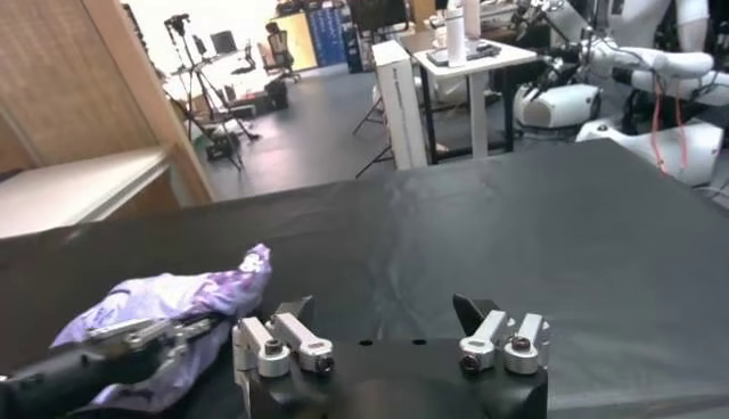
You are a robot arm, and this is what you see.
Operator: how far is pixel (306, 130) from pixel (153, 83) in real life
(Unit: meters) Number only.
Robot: 2.739
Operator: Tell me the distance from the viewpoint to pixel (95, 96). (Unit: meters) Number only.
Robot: 1.466
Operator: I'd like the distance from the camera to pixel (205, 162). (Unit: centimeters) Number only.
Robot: 380.2
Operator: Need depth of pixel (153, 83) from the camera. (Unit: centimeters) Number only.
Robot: 130.1
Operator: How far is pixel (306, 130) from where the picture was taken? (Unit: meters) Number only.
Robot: 4.002
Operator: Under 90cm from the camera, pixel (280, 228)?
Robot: Yes.
